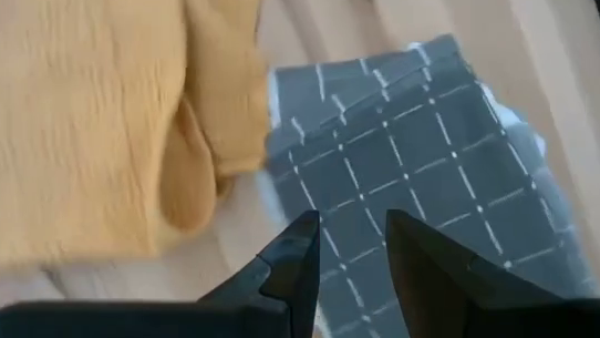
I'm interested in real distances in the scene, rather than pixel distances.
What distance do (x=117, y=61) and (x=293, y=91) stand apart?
12.0 centimetres

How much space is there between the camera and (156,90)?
0.239 m

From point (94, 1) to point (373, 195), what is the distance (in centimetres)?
22.7

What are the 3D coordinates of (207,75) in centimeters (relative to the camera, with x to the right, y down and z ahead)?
(-6.2, -6.3, 24.6)

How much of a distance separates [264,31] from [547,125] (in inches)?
8.50

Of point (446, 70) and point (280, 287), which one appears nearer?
point (280, 287)

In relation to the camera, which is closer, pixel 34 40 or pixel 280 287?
pixel 280 287

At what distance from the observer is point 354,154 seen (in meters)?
0.227

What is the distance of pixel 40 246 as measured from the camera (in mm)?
268

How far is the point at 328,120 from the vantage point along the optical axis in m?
0.234

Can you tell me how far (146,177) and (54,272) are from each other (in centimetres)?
12.9

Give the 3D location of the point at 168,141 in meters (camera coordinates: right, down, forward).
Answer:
(-0.085, -0.018, 0.238)

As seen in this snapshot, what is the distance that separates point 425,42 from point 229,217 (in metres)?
0.191

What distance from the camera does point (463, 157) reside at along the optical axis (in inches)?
8.50

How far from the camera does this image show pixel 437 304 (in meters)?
0.070

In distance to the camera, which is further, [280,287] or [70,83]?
[70,83]

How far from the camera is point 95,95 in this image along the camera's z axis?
250 millimetres

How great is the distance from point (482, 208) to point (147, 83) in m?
0.230

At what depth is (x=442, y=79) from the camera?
222 millimetres

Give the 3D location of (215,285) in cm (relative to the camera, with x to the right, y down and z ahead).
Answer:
(-6.5, 9.0, 28.1)

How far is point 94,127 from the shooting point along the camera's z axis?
0.820 feet
